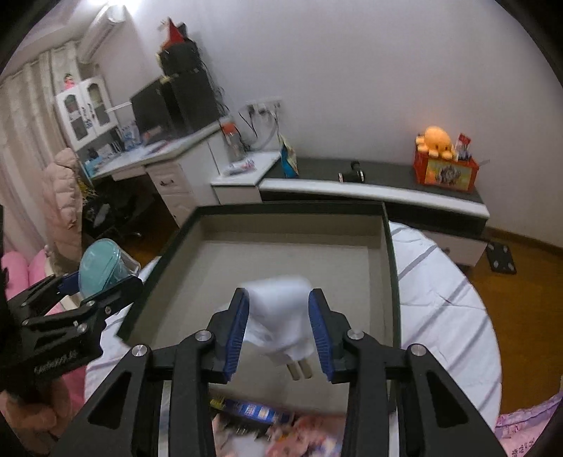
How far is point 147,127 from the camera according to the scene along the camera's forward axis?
4.230 ft

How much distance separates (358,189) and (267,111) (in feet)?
2.308

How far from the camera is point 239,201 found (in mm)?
1192

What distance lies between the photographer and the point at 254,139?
128.0cm

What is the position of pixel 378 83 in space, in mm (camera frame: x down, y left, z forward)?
(-780, -499, 774)

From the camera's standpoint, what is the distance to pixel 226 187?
114.6 cm

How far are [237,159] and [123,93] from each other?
1.498 meters

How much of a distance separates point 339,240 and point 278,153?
1117 millimetres

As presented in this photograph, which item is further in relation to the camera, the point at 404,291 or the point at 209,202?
the point at 209,202

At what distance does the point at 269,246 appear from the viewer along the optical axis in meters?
0.306

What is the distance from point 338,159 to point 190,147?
818mm

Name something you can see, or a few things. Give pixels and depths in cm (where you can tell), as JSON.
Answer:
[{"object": "white charger plug", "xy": [277, 316]}, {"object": "bed", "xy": [439, 302], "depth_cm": 18.9}]

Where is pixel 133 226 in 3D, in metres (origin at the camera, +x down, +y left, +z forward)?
(-0.149, 1.477, 1.885)

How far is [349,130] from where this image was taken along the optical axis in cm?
102.3

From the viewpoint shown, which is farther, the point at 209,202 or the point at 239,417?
the point at 209,202

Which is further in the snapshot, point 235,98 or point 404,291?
point 235,98

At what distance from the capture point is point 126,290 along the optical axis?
0.121 m

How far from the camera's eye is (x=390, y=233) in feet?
0.691
